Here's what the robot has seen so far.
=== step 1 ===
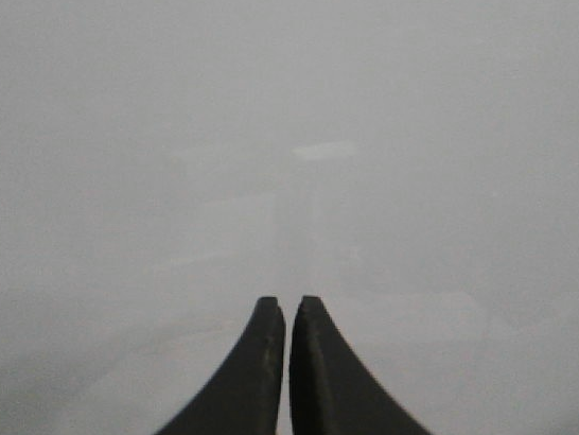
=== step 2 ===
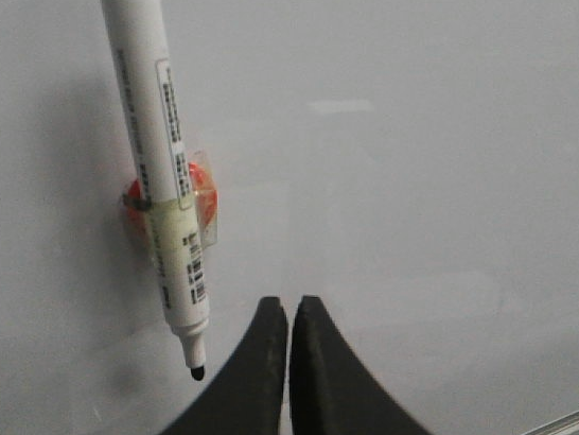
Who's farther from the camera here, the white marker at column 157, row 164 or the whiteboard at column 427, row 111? That's the whiteboard.
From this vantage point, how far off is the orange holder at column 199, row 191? The orange holder at column 199, row 191 sits about 16.8 cm away.
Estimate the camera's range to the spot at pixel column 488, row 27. Approximately 22.3 cm.
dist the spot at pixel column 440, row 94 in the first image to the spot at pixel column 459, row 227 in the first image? It comes to 6.1 cm.
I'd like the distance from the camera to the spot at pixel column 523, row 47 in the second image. Looks like 23.6 cm.
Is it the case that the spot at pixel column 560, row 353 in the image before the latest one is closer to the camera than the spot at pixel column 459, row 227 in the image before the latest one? Nope.
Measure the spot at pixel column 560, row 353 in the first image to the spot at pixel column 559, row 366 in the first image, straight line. My estimate is 0.9 cm.
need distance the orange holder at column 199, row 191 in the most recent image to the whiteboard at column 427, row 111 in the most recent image About 10.9 cm.
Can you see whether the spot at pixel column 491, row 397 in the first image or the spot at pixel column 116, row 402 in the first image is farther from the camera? That's the spot at pixel column 491, row 397 in the first image.
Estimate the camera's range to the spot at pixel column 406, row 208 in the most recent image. Roughly 23.0 cm from the viewpoint.
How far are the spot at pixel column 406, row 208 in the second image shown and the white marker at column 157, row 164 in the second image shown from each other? It comes to 12.2 cm.
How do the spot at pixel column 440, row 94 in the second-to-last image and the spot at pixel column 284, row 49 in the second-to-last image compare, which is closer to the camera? The spot at pixel column 284, row 49 in the second-to-last image is closer.
